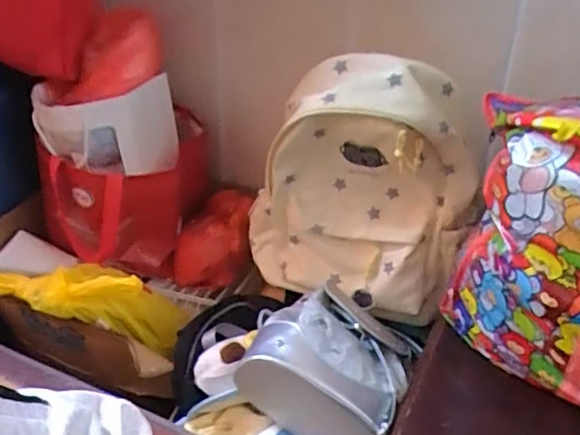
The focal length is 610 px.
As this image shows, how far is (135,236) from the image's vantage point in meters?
0.965

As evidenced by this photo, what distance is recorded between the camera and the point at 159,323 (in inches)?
34.96

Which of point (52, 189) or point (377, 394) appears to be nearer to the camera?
point (377, 394)

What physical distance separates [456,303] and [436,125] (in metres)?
0.237

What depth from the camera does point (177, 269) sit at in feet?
3.299

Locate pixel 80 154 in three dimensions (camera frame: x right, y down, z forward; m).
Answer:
(-0.303, -0.092, 0.878)

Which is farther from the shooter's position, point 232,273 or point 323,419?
point 232,273

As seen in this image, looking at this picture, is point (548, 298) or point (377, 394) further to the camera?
point (377, 394)

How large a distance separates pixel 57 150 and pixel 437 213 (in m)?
0.564

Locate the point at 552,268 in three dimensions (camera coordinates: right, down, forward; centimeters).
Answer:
(25.8, 5.0, 59.7)

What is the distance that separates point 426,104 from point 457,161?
89 mm

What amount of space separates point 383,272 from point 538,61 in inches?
14.37

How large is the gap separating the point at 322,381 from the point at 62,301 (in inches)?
14.12

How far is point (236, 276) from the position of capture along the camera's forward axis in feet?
3.247

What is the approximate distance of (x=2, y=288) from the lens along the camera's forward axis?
0.848 meters

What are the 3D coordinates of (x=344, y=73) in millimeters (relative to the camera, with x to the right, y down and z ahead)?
(74, -195, 820)

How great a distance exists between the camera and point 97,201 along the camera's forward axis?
0.901 m

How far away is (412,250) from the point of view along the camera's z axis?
2.866ft

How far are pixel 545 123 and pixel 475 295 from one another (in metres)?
0.238

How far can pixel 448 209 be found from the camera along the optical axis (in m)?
0.873

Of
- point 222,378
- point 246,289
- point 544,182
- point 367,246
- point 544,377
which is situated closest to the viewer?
point 544,182

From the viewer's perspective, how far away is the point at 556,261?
59.2 cm

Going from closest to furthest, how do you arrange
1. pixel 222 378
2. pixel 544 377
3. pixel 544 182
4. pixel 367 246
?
1. pixel 544 182
2. pixel 544 377
3. pixel 222 378
4. pixel 367 246
